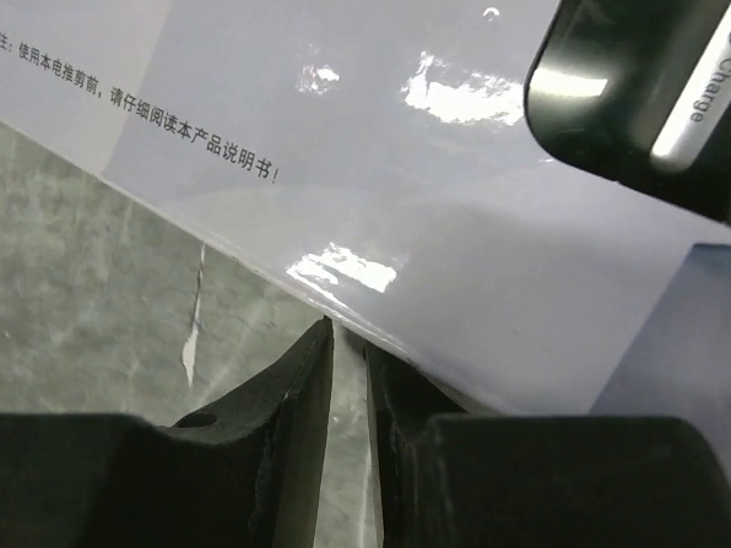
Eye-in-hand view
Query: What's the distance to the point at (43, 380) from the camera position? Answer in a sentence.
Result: From the lens, the point at (43, 380) is about 23.7 centimeters away.
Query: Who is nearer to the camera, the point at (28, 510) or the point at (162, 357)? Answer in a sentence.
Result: From the camera's viewpoint, the closer of the point at (28, 510) and the point at (162, 357) is the point at (28, 510).
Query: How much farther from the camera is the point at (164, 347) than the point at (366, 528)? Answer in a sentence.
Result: In this image, the point at (164, 347) is behind the point at (366, 528) by roughly 2.9 centimeters.
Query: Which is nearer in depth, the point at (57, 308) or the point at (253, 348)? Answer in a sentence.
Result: Comparing the point at (57, 308) and the point at (253, 348), the smaller distance from the camera belongs to the point at (253, 348).
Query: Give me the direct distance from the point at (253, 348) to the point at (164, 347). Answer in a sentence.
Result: The vector from the point at (253, 348) to the point at (164, 347) has a length of 4.5 centimeters.
